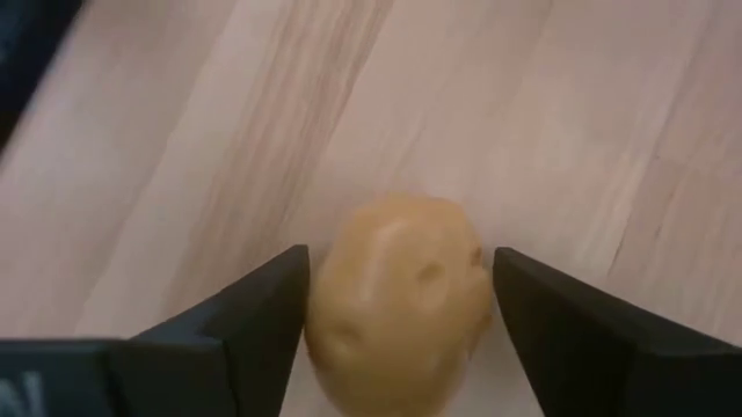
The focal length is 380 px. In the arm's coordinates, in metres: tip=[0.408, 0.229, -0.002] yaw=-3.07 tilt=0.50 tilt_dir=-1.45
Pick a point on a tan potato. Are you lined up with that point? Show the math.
Tan potato: at (395, 298)
Where the gripper would land: (405, 269)
Gap right in the image ≈ -0.003 m
Gap up in the image ≈ -0.006 m
Image right, in the arm's axes = (cos(yaw), sin(yaw)) = (cos(-3.07), sin(-3.07)) = (-0.997, -0.072)
Image up, in the arm's axes = (-sin(yaw), cos(yaw)) = (0.072, -0.997)
Move = gap right × image right + gap up × image up = -0.003 × (-0.997, -0.072) + (-0.006) × (0.072, -0.997) = (0.003, 0.006) m
New position = tip + move = (0.408, 0.229) + (0.003, 0.006) = (0.411, 0.235) m
Length of the move = √(0.003² + 0.006²) = 0.007 m
Lined up (within 0.02 m)? 0.007 < 0.02, so yes
